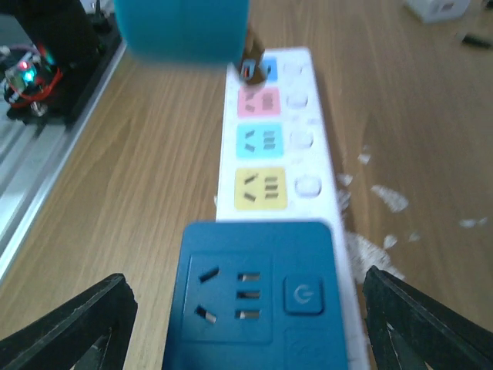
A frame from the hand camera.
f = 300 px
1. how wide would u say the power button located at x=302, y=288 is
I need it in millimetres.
13 millimetres.
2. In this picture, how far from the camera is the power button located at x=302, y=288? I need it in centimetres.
10.3 centimetres.
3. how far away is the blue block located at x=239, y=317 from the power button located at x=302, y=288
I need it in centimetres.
2.4 centimetres.
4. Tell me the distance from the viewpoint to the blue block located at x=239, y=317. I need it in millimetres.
101 millimetres.
